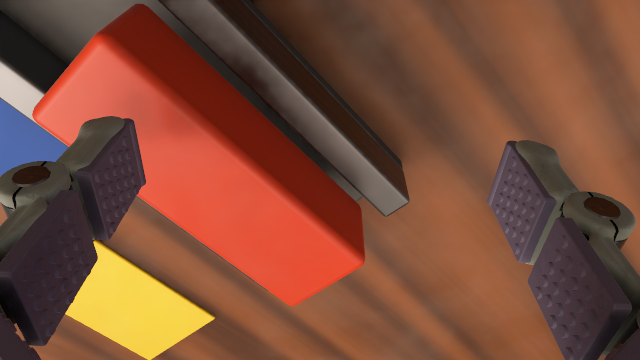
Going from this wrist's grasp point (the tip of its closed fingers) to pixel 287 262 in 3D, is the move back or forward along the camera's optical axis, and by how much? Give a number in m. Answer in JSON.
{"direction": "forward", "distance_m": 0.052}

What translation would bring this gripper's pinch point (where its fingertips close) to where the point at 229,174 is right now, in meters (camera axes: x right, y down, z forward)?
(-0.032, 0.004, 0.027)

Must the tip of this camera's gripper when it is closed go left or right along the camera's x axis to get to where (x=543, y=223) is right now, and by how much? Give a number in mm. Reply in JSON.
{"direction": "right", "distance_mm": 56}

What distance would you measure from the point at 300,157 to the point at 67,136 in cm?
8.8

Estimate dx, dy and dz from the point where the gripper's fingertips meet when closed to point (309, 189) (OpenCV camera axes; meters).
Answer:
(-0.004, 0.010, 0.048)

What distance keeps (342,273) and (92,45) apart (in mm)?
124

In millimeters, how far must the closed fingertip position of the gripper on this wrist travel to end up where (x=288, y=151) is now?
55

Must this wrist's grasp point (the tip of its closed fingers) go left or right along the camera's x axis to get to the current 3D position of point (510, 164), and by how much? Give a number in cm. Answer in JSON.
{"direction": "right", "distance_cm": 5.3}

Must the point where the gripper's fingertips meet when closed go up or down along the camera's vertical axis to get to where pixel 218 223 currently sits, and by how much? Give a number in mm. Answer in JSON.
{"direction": "down", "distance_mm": 23}

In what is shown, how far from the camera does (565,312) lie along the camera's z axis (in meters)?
0.101

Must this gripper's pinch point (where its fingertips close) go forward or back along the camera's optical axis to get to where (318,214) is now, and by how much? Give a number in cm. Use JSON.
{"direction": "forward", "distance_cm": 4.2}

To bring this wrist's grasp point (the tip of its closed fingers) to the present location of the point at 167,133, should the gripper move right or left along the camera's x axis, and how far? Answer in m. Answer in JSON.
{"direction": "left", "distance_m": 0.052}

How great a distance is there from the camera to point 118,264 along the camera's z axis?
0.998ft

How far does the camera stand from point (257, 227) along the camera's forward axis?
181 millimetres

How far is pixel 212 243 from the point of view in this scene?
0.186m

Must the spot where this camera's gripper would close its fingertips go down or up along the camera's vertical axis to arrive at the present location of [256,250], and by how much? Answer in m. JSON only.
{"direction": "down", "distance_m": 0.035}

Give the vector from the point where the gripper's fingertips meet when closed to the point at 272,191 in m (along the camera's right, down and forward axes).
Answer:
(-0.017, 0.010, 0.031)

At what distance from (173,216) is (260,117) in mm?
52

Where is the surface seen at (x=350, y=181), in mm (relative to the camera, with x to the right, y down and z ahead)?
(14, 1, 219)

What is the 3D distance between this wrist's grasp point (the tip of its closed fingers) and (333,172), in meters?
0.110
